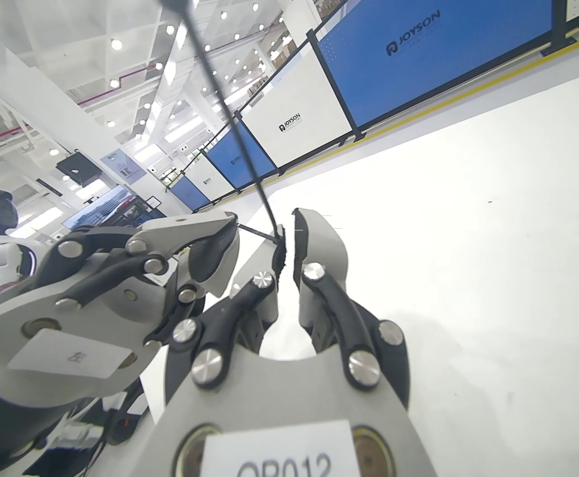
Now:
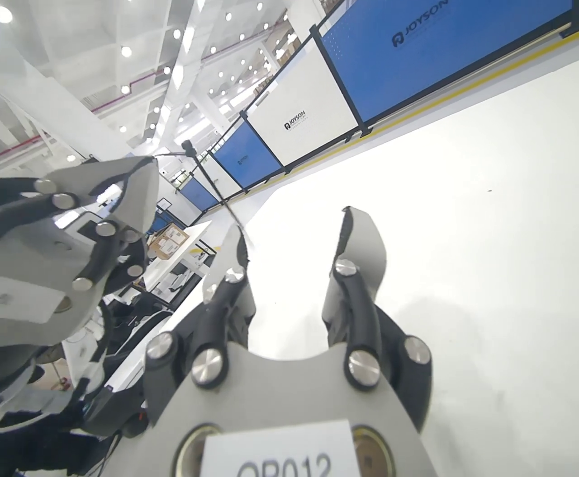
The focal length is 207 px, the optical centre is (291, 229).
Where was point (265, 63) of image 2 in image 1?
[260, 64]
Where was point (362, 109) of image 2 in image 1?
[356, 114]
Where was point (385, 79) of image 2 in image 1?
[378, 86]
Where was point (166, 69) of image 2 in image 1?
[158, 65]
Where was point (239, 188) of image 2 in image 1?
[231, 188]
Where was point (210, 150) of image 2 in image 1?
[202, 149]
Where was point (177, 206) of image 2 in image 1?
[167, 205]
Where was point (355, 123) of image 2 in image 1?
[349, 128]
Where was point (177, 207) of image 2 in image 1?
[166, 205]
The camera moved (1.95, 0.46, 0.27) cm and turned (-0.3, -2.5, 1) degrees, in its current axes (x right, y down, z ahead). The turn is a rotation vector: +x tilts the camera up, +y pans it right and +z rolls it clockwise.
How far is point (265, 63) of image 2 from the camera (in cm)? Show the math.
Same point in image 1: (260, 64)
Lens distortion: small
Without the rotation = (260, 64) rotated by (0.3, 2.5, -1) degrees = (266, 64)
Disparity in x = 266 − 265 = 1 px, too small to triangulate
Depth ≈ 554.1 cm
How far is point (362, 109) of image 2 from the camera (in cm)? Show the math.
Same point in image 1: (356, 114)
Lens distortion: small
Without the rotation = (356, 114) rotated by (0.3, 2.5, -1) degrees = (364, 110)
Disparity in x = 364 − 362 = 2 px, too small to triangulate
Depth ≈ 210.2 cm
